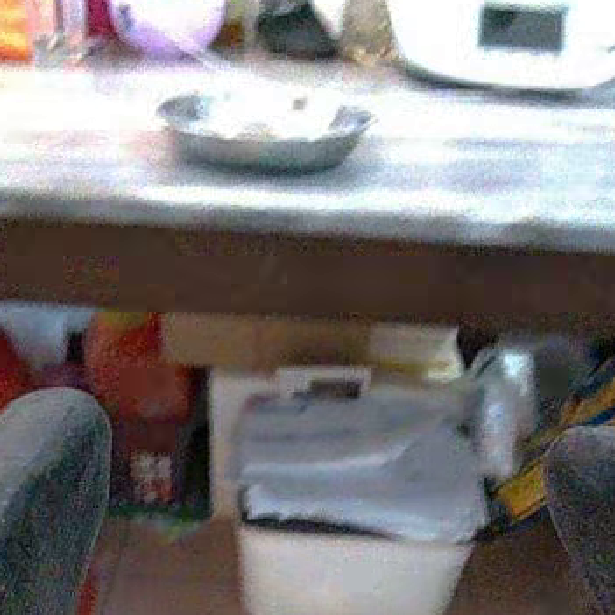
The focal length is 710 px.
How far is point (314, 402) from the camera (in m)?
1.026
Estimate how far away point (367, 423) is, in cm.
99.9
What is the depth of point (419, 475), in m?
0.936
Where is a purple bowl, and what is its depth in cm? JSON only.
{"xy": [165, 23], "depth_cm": 81.1}
